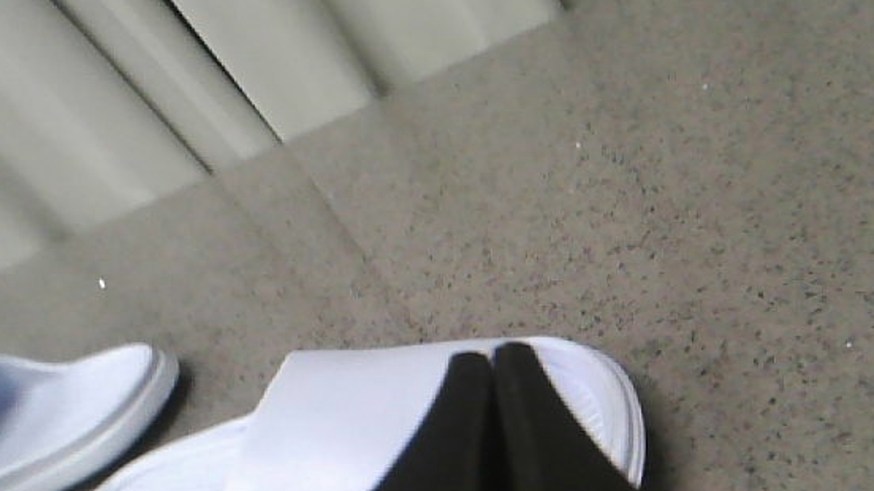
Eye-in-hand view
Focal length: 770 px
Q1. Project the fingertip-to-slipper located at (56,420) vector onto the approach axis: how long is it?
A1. The fingertips would come level with the slipper located at (56,420) after a forward move of 23 cm.

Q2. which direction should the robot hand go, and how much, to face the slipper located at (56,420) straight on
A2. Pointing the fingers straight at the slipper located at (56,420) calls for a shift of 22 cm left and 17 cm down.

